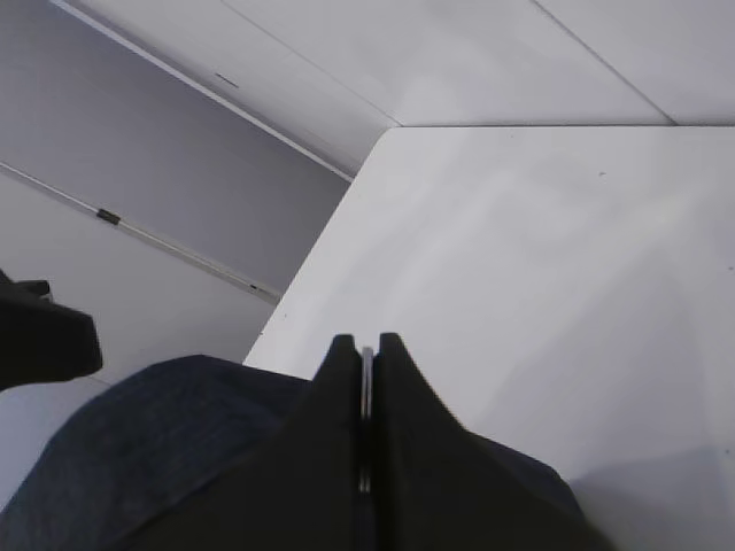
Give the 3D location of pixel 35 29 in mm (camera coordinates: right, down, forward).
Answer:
(-626, -421, 1060)

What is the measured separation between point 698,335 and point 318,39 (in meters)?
0.42

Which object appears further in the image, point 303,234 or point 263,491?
point 303,234

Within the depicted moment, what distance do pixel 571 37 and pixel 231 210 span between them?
38.73 inches

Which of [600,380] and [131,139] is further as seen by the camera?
[131,139]

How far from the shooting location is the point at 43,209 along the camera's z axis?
43.26 inches

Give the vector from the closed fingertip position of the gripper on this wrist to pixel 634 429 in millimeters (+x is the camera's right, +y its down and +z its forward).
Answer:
(112, 49, 118)

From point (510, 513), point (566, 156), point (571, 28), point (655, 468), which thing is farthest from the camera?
point (566, 156)

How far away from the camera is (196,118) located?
115.7 centimetres

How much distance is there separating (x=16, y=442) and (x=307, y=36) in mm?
1042

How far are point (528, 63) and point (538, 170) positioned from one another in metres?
0.07

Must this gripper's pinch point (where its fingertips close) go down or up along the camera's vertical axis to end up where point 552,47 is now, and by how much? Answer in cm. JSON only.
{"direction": "up", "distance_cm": 14.5}

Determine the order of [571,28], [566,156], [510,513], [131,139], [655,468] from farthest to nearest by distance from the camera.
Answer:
1. [131,139]
2. [566,156]
3. [571,28]
4. [655,468]
5. [510,513]

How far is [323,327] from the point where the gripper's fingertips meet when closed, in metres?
0.50

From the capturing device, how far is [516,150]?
43.6 centimetres

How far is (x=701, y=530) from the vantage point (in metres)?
0.20

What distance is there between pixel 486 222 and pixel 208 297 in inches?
35.76

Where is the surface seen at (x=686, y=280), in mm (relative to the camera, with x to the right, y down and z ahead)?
(141, 12, 253)

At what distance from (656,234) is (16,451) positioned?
125.5cm

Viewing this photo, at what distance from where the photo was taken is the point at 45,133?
1089 mm

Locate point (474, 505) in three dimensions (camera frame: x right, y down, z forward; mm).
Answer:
(12, 28, 63)

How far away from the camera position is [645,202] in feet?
0.97

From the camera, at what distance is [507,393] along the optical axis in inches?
12.32

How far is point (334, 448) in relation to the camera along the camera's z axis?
0.250 feet

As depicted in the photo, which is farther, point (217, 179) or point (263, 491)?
point (217, 179)

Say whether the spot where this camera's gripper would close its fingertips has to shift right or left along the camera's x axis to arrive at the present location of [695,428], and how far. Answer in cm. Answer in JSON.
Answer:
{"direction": "right", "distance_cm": 12.6}

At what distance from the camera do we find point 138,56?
1.11m
